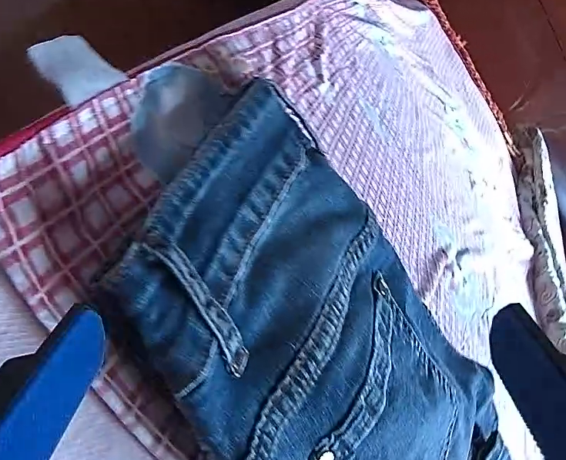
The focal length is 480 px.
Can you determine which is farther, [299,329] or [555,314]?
[555,314]

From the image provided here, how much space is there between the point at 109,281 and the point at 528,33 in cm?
206.0

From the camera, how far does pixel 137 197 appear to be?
0.574ft

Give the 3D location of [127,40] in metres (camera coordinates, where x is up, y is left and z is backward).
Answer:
(0.412, 0.348, -0.949)

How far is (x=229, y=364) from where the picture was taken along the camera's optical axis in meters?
0.155

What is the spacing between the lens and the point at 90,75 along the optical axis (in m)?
0.167

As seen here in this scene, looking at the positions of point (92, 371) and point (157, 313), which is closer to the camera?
point (92, 371)

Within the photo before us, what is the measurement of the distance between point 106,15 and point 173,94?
0.874m

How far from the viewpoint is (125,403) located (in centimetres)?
14.2

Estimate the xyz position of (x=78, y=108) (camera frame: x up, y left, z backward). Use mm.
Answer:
(42, 75, -156)

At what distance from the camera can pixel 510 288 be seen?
90.3 cm

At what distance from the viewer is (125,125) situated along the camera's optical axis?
17.7 cm

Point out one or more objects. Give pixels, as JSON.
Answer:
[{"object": "bed", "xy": [420, 109]}]

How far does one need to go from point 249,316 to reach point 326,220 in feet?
0.236

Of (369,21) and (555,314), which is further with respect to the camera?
(555,314)

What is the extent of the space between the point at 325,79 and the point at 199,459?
349mm

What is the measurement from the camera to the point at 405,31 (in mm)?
1054

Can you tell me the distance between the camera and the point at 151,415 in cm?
14.7
